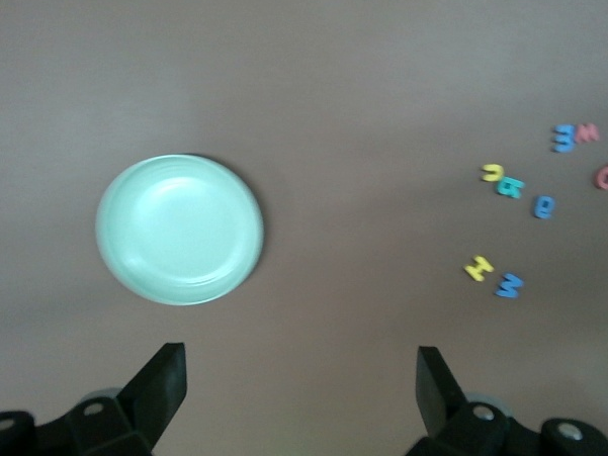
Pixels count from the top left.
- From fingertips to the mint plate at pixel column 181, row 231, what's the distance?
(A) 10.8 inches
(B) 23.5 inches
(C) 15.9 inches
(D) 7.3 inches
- (C)
